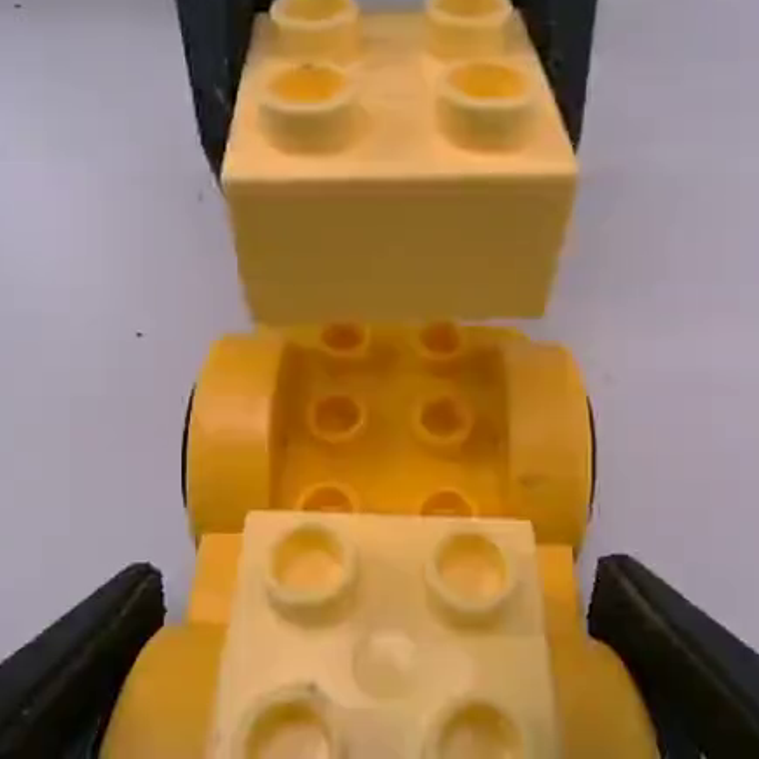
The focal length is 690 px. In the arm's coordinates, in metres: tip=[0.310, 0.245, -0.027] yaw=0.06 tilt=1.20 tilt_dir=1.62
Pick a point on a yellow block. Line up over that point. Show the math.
Yellow block: at (335, 417)
Where the gripper would land: (384, 599)
Error right in the picture ≈ -0.008 m
Error up in the picture ≈ 0.023 m
Picture right, in the arm's axes = (cos(yaw), sin(yaw)) = (cos(0.06), sin(0.06)) = (0.998, 0.060)
Picture up, in the arm's axes = (-sin(yaw), cos(yaw)) = (-0.060, 0.998)
Move = error right × picture right + error up × picture up = -0.008 × (0.998, 0.060) + 0.023 × (-0.060, 0.998) = (-0.009, 0.022) m
Goal = tip + move = (0.310, 0.245) + (-0.009, 0.022) = (0.301, 0.267) m
Distance to move = √((-0.009)² + 0.022²) = 0.024 m
Lined up to begin with (within 0.02 m)? 0.024 ≥ 0.02, so no
